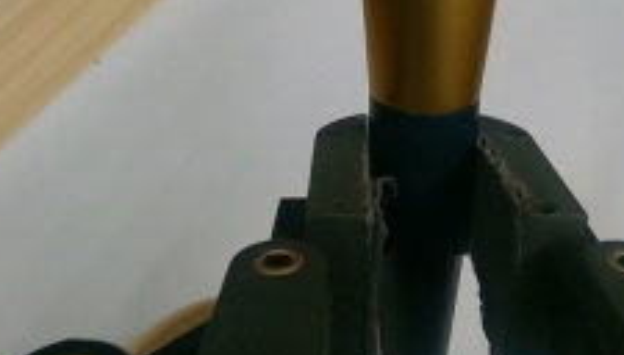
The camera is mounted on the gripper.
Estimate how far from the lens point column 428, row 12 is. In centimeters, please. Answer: 7.8 centimeters
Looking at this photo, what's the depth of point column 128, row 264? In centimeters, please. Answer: 28.8 centimeters
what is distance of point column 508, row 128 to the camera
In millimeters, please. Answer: 101 millimeters
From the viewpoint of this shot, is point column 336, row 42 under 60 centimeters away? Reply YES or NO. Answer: YES
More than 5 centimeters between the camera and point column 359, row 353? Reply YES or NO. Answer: YES
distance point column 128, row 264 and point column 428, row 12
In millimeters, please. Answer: 240 millimeters
